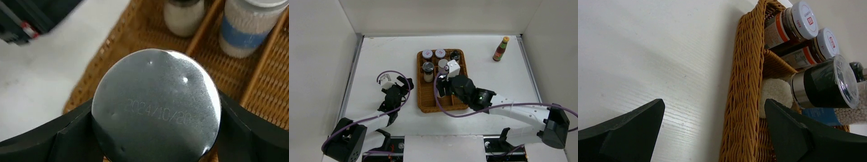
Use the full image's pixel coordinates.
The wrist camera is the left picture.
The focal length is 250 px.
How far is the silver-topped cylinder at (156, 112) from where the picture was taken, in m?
0.103 m.
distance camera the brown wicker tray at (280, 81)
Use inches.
13.0 in.
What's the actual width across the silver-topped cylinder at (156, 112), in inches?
2.1 in.
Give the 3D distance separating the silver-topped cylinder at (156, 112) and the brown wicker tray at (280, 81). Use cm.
27.6 cm.
